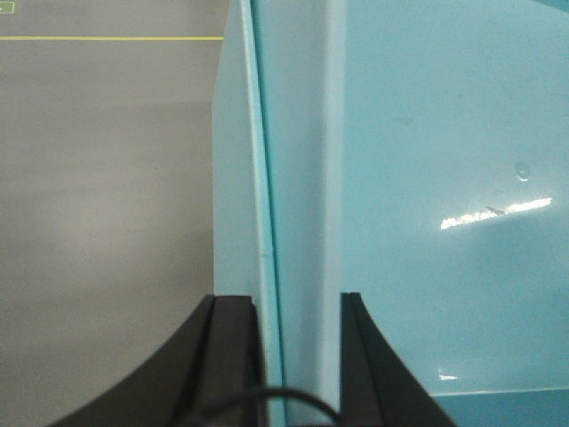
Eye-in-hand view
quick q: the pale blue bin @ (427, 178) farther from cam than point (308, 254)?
Yes.

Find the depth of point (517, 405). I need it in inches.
9

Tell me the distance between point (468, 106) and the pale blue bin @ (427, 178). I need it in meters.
0.05

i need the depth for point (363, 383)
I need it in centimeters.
7

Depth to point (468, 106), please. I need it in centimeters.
23

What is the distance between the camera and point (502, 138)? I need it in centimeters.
23

